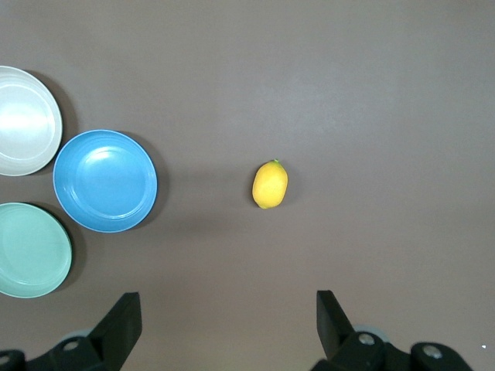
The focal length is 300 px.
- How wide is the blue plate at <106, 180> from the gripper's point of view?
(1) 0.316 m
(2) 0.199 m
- (2) 0.199 m
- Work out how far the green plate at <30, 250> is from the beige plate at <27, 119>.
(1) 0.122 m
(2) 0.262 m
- (2) 0.262 m
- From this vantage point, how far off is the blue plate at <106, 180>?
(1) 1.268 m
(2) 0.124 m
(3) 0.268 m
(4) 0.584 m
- (4) 0.584 m
